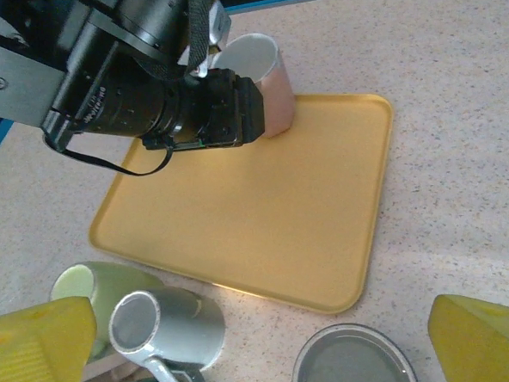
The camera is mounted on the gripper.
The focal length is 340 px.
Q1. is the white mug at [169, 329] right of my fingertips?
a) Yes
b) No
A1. b)

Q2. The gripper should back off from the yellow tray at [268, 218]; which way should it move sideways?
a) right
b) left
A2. b)

